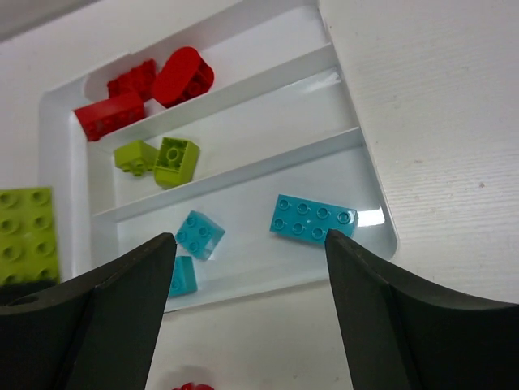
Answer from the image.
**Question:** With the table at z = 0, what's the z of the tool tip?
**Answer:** 13.0 cm.

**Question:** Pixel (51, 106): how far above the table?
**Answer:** 2.9 cm.

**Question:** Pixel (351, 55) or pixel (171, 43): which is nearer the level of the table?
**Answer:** Pixel (351, 55).

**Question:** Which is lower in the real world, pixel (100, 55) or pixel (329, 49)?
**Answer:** Pixel (100, 55).

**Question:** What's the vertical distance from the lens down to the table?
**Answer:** 26.9 cm.

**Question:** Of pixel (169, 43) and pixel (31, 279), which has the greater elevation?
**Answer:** Pixel (31, 279).

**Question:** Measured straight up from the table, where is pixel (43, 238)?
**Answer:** 13.1 cm.

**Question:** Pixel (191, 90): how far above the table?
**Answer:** 2.0 cm.

